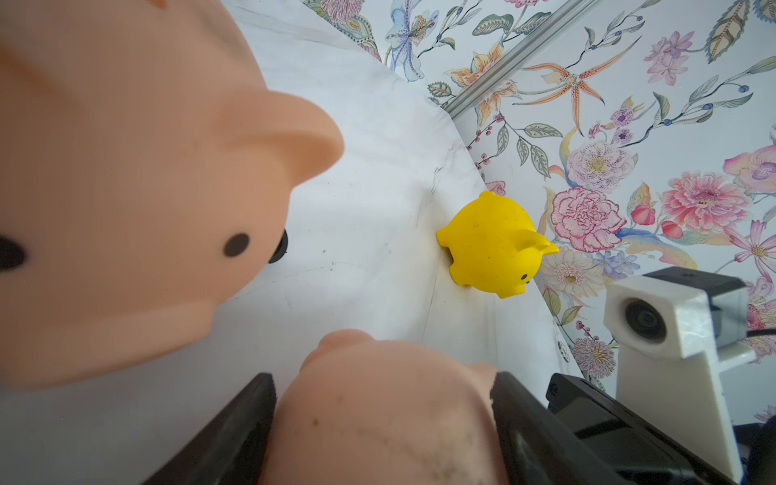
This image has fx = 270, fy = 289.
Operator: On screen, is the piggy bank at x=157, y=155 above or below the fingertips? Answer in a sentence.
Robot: In the image, the piggy bank at x=157, y=155 is above the fingertips.
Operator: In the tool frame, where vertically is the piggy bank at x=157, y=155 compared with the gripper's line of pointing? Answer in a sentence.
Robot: I'd say 7.7 cm up.
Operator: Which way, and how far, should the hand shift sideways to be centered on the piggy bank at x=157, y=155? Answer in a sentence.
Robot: I'd say 4.5 cm to the left.
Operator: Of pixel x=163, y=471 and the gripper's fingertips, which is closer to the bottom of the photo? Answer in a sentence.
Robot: Pixel x=163, y=471 is closer to the bottom edge than the gripper's fingertips.
